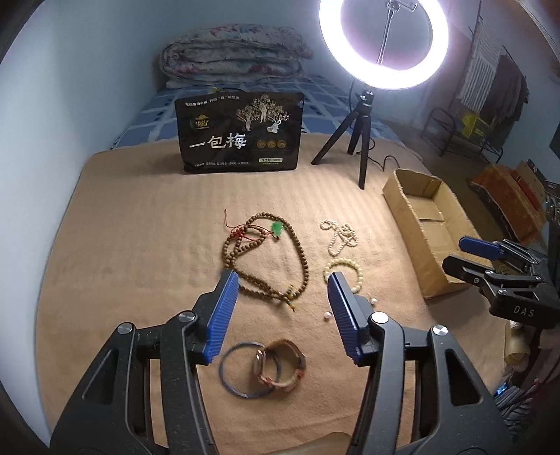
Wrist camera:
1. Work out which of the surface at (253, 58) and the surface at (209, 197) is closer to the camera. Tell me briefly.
Going with the surface at (209, 197).
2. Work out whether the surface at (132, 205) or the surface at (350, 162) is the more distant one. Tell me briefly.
That would be the surface at (350, 162).
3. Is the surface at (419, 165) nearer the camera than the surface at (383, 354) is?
no
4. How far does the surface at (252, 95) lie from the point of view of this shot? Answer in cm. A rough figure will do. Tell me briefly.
Close to 33 centimetres.
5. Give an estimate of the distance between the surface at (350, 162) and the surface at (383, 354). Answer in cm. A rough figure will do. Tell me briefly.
Straight line: 50 centimetres.
